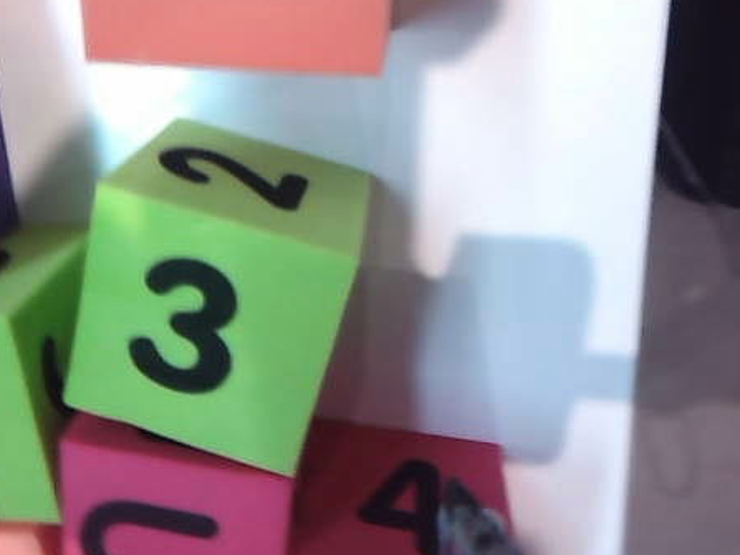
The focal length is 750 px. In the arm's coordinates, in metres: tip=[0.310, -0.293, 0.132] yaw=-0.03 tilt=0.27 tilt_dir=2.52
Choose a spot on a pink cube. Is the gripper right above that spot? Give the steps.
Pink cube: at (168, 519)
Going straight down, the gripper lands at: (295, 323)
Offset right in the image ≈ -0.026 m
Offset up in the image ≈ -0.051 m
Image right, in the arm's axes = (cos(yaw), sin(yaw)) = (cos(-0.03), sin(-0.03)) = (1.000, -0.030)
Image up, in the arm's axes = (-sin(yaw), cos(yaw)) = (0.030, 1.000)
Move = offset right * image right + offset up * image up = -0.026 * (1.000, -0.030) + (-0.051) * (0.030, 1.000) = (-0.028, -0.050) m
Goal = tip + move = (0.310, -0.293) + (-0.028, -0.050) = (0.282, -0.343) m
Length of the move = sqrt((-0.028)^2 + (-0.050)^2) = 0.057 m
Lined up (within 0.02 m)? 0.057 >= 0.02, so no
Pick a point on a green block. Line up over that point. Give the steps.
Green block: at (216, 285)
Going straight down, the gripper lands at: (295, 323)
Offset right in the image ≈ -0.015 m
Offset up in the image ≈ 0.007 m
Image right, in the arm's axes = (cos(yaw), sin(yaw)) = (cos(-0.03), sin(-0.03)) = (1.000, -0.030)
Image up, in the arm's axes = (-sin(yaw), cos(yaw)) = (0.030, 1.000)
Move = offset right * image right + offset up * image up = -0.015 * (1.000, -0.030) + 0.007 * (0.030, 1.000) = (-0.015, 0.007) m
Goal = tip + move = (0.310, -0.293) + (-0.015, 0.007) = (0.295, -0.286) m
Length of the move = sqrt((-0.015)^2 + 0.007^2) = 0.017 m
Lined up before the move (within 0.02 m)? 0.017 < 0.02, so yes
